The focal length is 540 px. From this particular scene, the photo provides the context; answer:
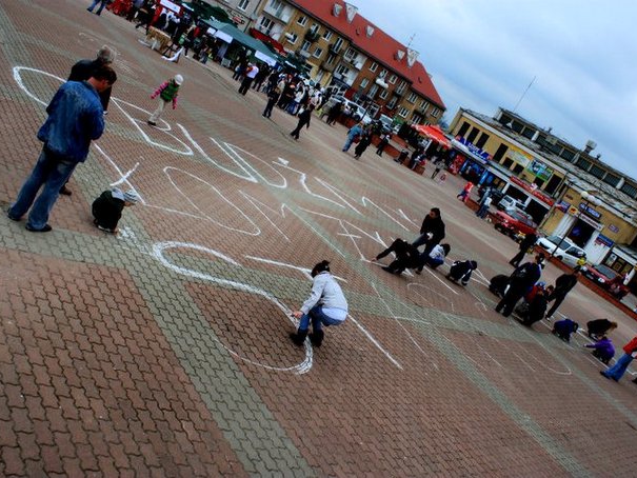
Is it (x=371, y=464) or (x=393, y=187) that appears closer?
(x=371, y=464)

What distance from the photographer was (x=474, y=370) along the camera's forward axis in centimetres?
1097

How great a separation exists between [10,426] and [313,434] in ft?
10.6

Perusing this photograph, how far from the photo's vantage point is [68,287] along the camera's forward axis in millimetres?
6623

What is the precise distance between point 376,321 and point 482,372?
2.56m

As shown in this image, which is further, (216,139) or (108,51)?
(216,139)

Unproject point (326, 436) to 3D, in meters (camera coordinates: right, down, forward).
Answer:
(0.10, 2.39, 6.49)

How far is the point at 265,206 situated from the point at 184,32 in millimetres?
20887

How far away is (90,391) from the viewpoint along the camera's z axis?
17.2 feet

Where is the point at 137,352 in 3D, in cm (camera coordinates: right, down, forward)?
(-206, 129, 617)

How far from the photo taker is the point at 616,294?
115 ft

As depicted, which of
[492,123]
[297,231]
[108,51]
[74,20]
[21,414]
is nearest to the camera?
[21,414]

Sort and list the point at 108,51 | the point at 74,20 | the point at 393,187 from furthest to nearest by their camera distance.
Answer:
the point at 393,187
the point at 74,20
the point at 108,51

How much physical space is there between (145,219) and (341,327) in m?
3.93

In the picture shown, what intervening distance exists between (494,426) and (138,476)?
21.2ft

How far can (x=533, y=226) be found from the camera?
3835 centimetres

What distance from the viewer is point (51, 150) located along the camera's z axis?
6.77m

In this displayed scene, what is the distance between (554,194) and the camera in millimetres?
54838

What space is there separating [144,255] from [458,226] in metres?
21.5

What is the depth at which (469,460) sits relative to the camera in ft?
25.2

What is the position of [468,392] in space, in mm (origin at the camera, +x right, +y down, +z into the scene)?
(2752, 2819, 9797)

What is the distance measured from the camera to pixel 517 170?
61.2 meters

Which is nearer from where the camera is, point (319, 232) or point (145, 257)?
point (145, 257)
